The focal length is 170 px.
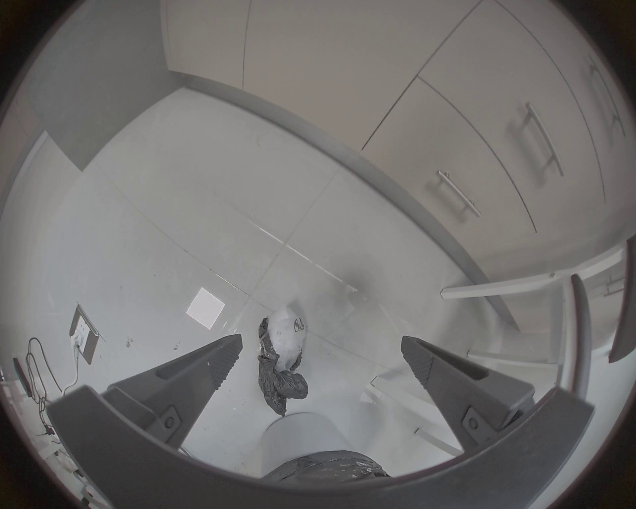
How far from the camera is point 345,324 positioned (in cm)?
38.7

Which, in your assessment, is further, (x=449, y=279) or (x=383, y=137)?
(x=449, y=279)

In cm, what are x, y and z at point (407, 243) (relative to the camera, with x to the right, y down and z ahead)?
(28.4, -3.5, 50.6)

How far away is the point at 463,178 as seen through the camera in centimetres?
28.5

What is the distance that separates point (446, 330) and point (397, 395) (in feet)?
1.15

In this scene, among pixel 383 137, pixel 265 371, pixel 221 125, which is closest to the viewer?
pixel 265 371

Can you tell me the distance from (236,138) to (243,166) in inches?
4.62

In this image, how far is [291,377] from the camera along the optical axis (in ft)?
0.82

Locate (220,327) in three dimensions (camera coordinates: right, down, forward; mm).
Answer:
(-201, 151, 308)

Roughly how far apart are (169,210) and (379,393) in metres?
0.71

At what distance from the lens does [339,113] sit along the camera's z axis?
0.32 m

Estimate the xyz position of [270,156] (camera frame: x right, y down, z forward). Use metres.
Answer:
(-0.132, -0.275, 0.433)

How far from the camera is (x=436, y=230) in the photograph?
20.00 inches

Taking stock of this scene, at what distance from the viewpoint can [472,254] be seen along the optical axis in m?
0.43

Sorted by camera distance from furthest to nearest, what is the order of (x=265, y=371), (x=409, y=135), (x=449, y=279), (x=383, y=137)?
(x=449, y=279)
(x=383, y=137)
(x=409, y=135)
(x=265, y=371)

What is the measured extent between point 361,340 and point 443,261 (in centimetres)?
43.1

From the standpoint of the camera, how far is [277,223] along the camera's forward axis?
1.298 feet

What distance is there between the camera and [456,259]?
0.56 m

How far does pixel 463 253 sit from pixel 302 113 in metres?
0.68

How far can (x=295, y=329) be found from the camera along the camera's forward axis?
0.933 ft

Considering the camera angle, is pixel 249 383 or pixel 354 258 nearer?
pixel 249 383

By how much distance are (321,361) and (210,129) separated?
70.9 cm

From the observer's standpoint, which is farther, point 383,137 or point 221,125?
point 221,125
